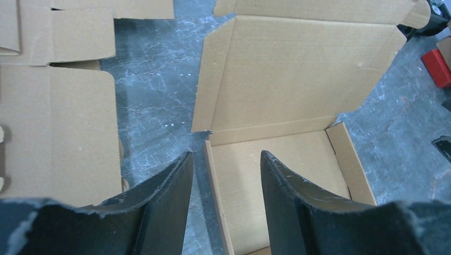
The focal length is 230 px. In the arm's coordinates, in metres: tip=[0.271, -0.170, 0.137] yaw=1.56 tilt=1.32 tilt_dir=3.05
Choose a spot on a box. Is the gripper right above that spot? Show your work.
Box: pixel (299, 55)
Spot straight below the gripper: (193, 188)
Offset right in the picture ≈ 0.074 m
Offset up in the picture ≈ 0.108 m
Picture right, in the arm's axes = (cos(yaw), sin(yaw)) = (cos(1.56), sin(1.56)) = (0.011, 1.000)
Picture up, in the arm's axes = (-sin(yaw), cos(yaw)) = (-1.000, 0.011)
Move = offset right × picture right + offset up × picture up = 0.074 × (0.011, 1.000) + 0.108 × (-1.000, 0.011) = (-0.107, 0.075) m
Target = tip + move = (0.271, -0.170) + (-0.107, 0.075) = (0.164, -0.095) m
Distance to move = √((-0.107)² + 0.075²) = 0.131 m
Lined up (within 0.02 m)? 0.131 ≥ 0.02, so no
